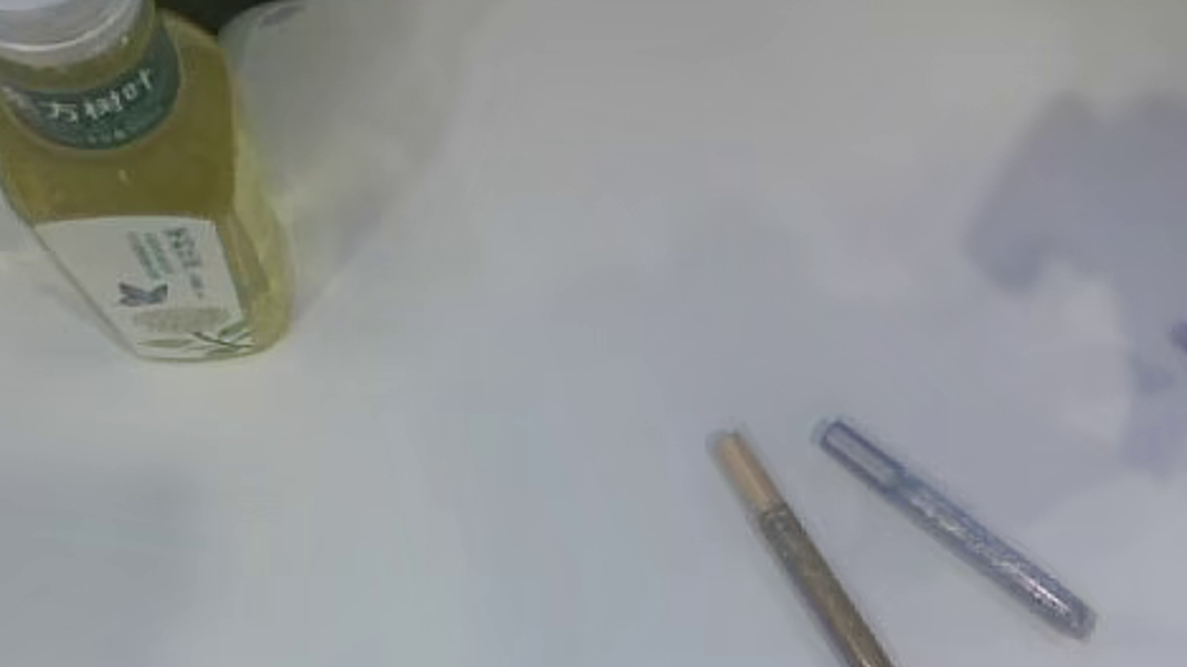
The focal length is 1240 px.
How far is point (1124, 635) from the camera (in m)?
0.49
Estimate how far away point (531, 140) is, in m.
0.49
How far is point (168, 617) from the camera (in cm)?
42.4
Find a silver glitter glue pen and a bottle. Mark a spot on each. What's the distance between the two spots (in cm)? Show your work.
Silver glitter glue pen: at (871, 465), depth ≈ 48.0 cm
Bottle: at (115, 143), depth ≈ 30.3 cm
Offset in the image plane ≈ 21.8 cm
Depth offset = 48.0 − 30.3 = 17.7 cm
Total distance = √(offset in the image plane² + depth offset²) = √(21.8² + 17.7²) = 28.1 cm
